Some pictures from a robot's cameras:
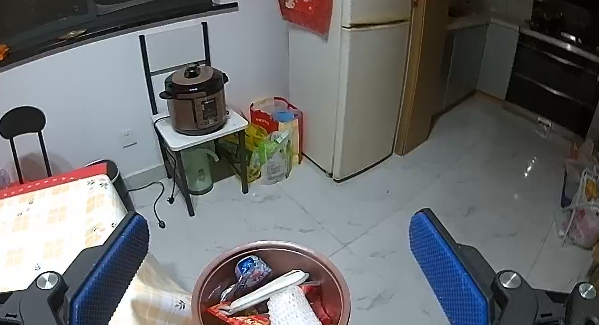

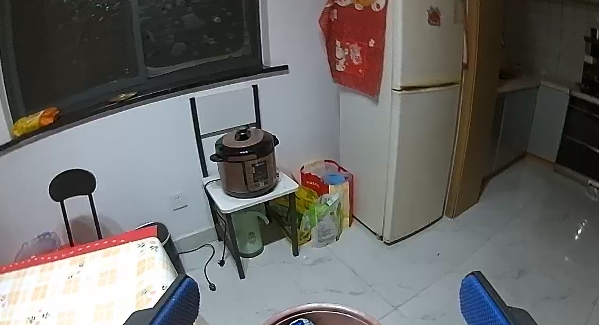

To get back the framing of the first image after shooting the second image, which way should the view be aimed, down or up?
down
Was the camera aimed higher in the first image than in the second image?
no
